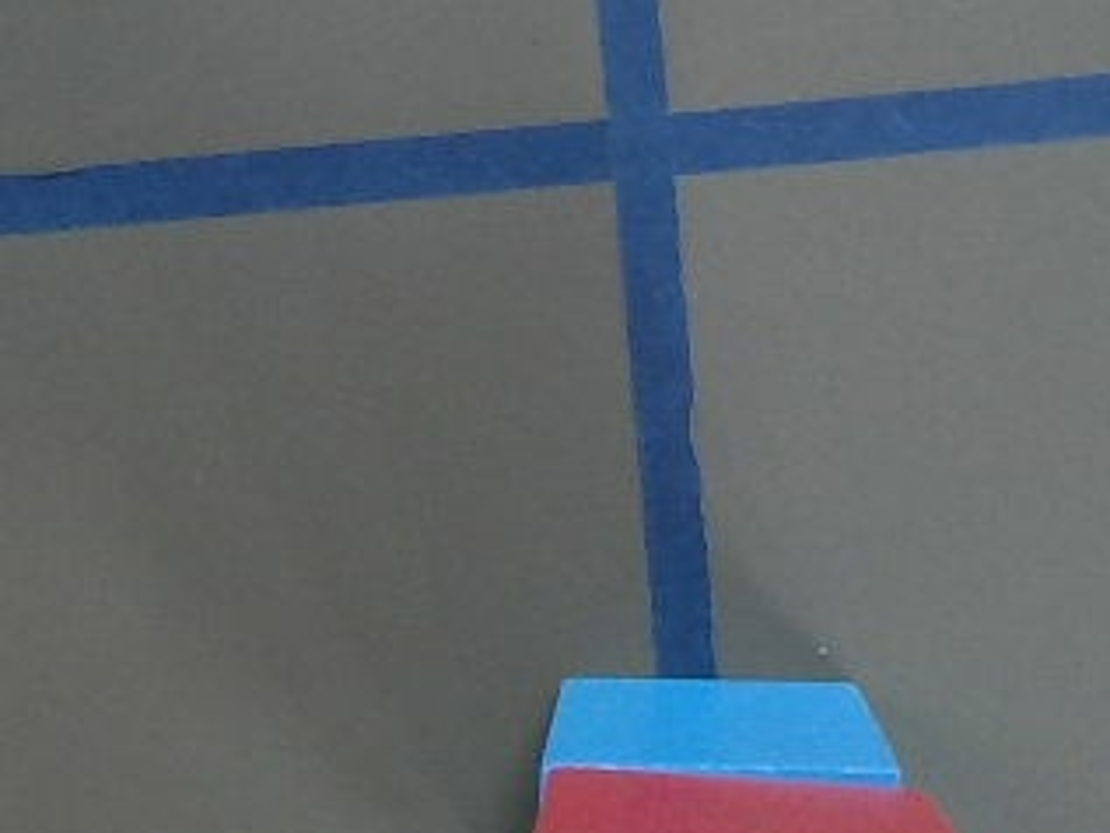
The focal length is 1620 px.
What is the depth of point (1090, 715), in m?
0.26
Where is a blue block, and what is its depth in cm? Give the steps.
Location: (786, 729)
Edge pixels: (551, 730), (880, 733)
Size in pixels = √((880 − 551)² + (733 − 730)²) = 329 px
Real size ≈ 4.8 cm
Distance = focal length × real size / size in pixels = 1620 × 4.8 / 329 = 23.6 cm
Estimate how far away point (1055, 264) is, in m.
0.26
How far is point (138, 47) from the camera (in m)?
0.26
